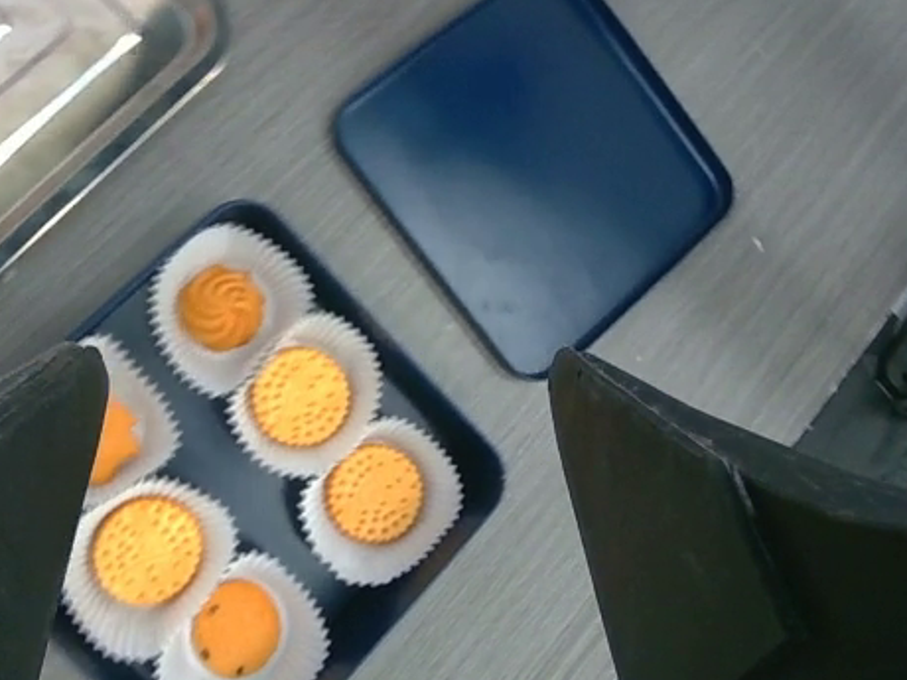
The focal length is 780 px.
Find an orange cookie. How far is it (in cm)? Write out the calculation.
Pixel: (373, 491)
Edge pixels: (341, 530), (410, 460)
Span in pixels = sqrt((410 - 341)**2 + (530 - 460)**2) = 98 px
True span ~ 4.7 cm
Depth = focal length * true span / span in pixels = 780 * 4.7 / 98 = 37.4 cm
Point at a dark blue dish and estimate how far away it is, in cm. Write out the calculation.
Pixel: (527, 150)
Edge pixels: (439, 33), (638, 298)
Span in pixels = sqrt((638 - 439)**2 + (298 - 33)**2) = 331 px
True span ~ 18.7 cm
Depth = focal length * true span / span in pixels = 780 * 18.7 / 331 = 44.1 cm
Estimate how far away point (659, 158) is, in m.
0.456
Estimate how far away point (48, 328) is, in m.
0.364
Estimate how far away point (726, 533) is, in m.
0.083
